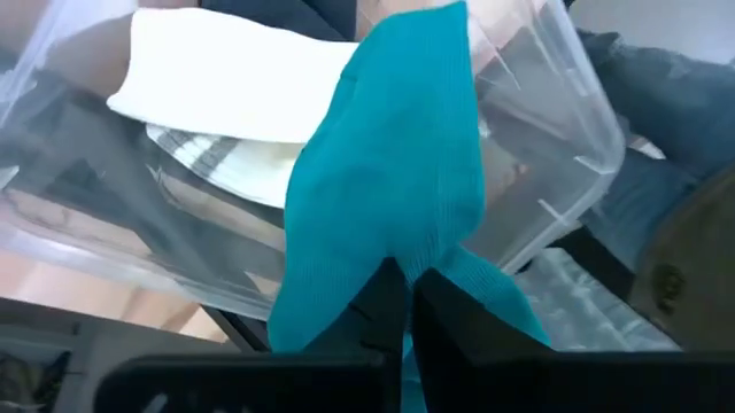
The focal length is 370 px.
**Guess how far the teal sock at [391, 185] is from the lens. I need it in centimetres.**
I'd say 11.0 centimetres.

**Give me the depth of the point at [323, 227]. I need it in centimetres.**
I'd estimate 11.6 centimetres.

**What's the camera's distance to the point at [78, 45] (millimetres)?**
Around 218 millimetres.

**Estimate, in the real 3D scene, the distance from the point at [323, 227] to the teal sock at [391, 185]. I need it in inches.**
Around 1.0 inches, point to point.

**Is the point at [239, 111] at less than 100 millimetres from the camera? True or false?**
False

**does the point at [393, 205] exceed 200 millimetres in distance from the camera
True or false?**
False

